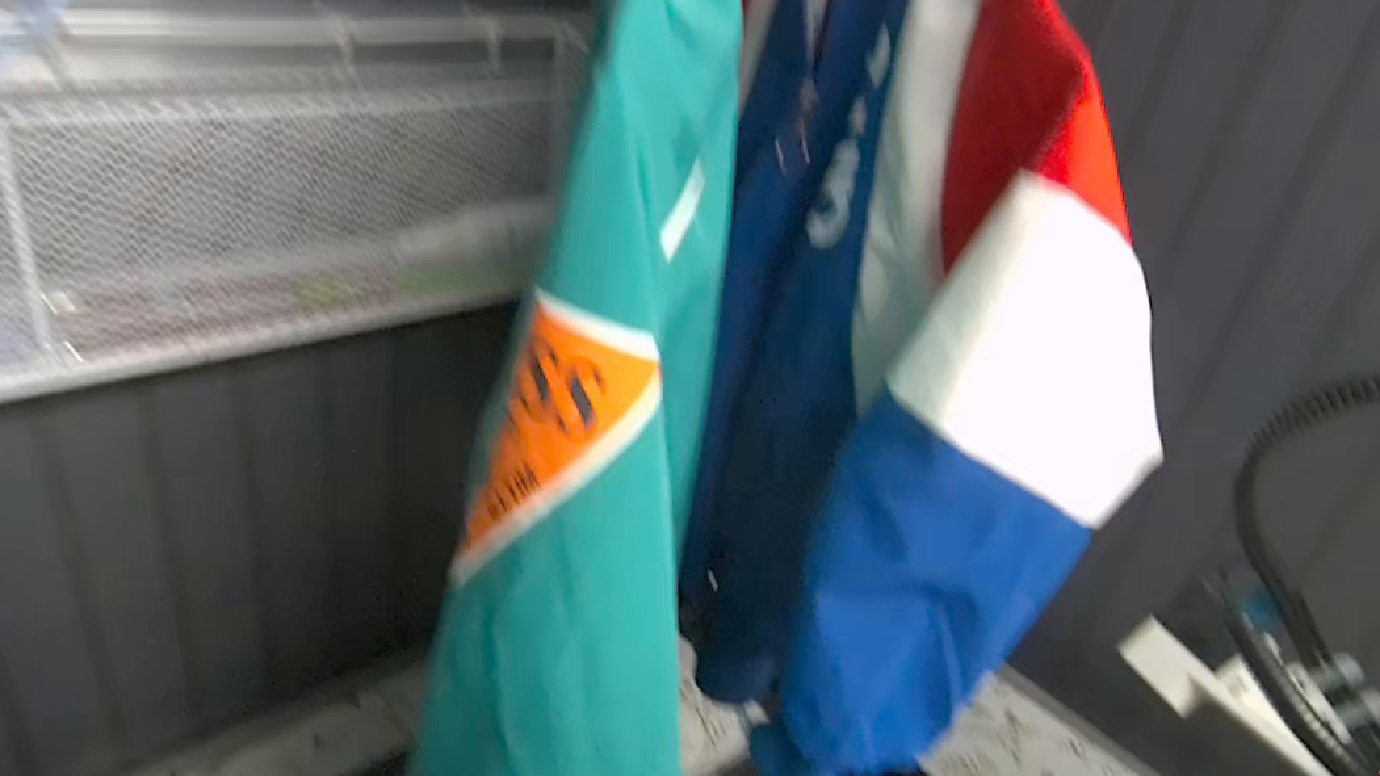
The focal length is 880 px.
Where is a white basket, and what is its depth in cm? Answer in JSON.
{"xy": [393, 152], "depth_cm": 48.3}
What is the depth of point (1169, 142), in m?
0.653
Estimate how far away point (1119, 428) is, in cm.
33.9
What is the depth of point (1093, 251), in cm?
30.2
